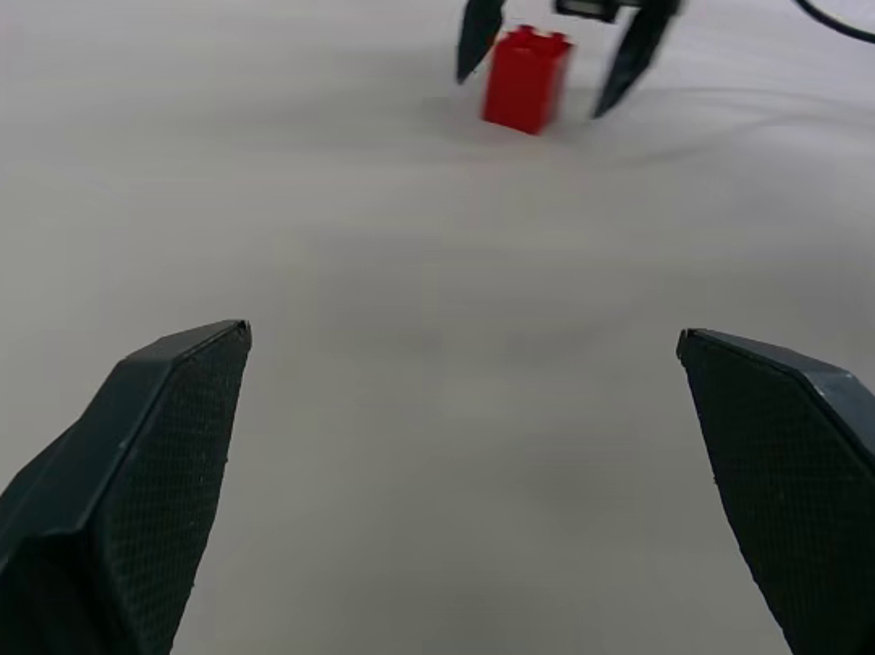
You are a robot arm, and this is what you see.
breadth of the red cube:
3.7 centimetres
distance from camera to the red cube:
30.2 centimetres
